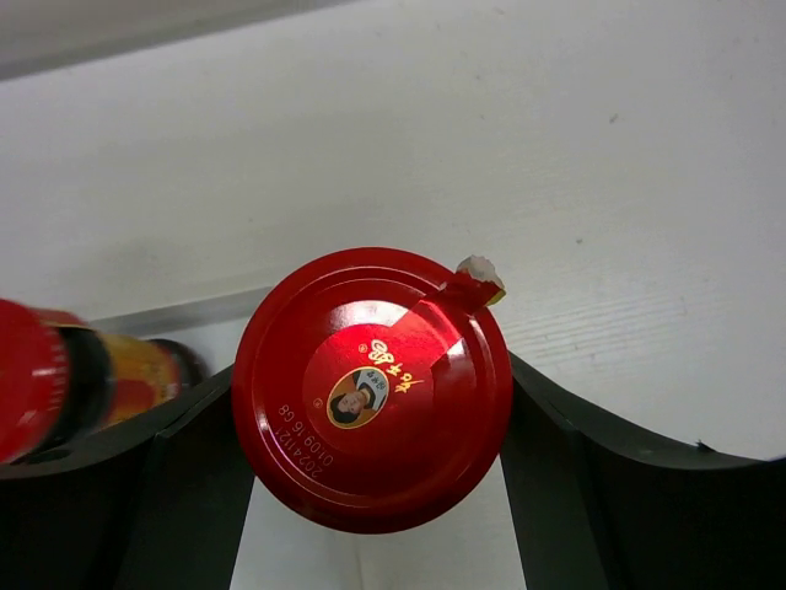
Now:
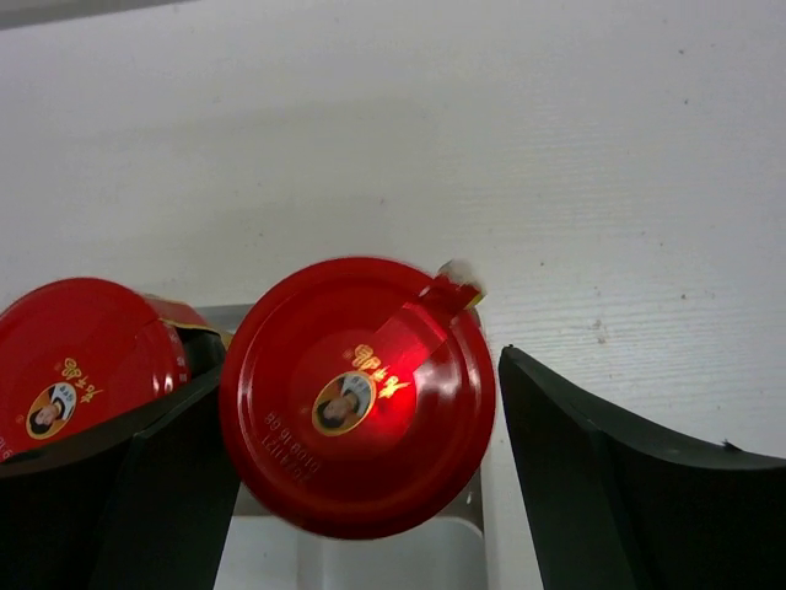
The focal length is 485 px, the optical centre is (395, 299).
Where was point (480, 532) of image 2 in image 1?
hidden
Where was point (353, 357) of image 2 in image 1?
moved
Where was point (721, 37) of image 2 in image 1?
[501, 64]
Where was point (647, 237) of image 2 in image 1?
[452, 226]
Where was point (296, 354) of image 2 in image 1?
moved
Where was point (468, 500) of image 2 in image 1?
hidden
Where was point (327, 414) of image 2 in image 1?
moved
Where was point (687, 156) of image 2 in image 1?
[479, 160]
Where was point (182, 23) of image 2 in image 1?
[68, 83]
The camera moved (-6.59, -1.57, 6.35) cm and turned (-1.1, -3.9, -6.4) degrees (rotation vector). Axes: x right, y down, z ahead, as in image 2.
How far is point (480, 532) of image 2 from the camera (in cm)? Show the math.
Match in image 1: hidden, so can't triangulate
Depth ≈ 22.2 cm
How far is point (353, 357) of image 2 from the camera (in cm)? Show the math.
Match in image 1: it moved, so can't triangulate
Depth ≈ 11.3 cm
